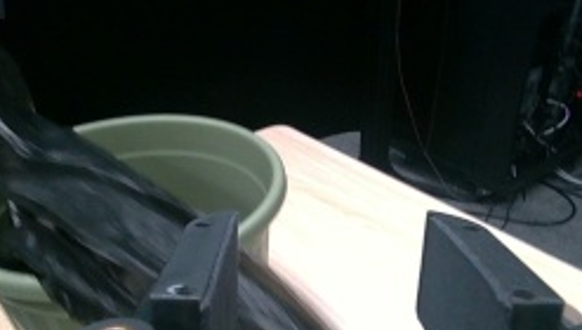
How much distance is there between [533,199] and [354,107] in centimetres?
76.1

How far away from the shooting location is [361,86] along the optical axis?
189.2 cm

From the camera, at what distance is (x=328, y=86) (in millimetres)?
1814

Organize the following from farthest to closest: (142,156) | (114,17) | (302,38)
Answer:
(302,38), (114,17), (142,156)

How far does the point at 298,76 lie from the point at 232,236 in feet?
5.456

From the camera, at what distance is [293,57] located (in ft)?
5.542

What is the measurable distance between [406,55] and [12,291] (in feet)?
5.602

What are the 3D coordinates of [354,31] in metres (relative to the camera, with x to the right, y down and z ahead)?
(0.215, -0.448, 1.793)

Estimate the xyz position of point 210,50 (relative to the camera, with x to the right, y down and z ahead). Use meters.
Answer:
(-0.233, -0.329, 1.518)

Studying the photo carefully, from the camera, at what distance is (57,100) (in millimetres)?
1319

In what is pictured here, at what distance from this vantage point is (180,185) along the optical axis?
44.3cm

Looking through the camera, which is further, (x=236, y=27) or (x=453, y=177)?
(x=453, y=177)

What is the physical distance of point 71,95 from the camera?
1335mm

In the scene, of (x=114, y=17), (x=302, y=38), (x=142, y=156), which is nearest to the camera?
(x=142, y=156)

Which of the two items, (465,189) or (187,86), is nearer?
(187,86)

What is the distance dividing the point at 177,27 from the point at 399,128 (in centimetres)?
90.7

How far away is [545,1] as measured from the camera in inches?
61.30

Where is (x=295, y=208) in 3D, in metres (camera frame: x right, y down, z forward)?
(0.006, 0.057, 0.662)

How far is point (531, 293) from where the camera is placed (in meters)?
0.071

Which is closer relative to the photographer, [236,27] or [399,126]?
[236,27]

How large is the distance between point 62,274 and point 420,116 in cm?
176.0

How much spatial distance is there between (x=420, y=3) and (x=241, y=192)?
1487 mm

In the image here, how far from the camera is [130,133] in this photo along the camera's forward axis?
43.1cm
